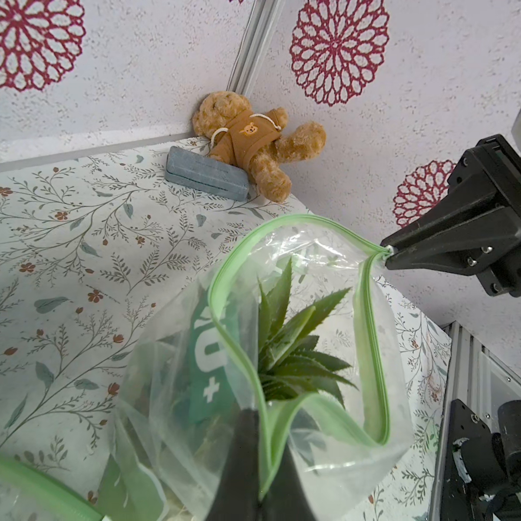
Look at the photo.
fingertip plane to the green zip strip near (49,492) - 68mm
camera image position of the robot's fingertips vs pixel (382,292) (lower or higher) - lower
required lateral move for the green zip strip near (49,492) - left
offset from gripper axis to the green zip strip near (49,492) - left: 174mm, down: 178mm
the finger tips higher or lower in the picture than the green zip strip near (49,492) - higher
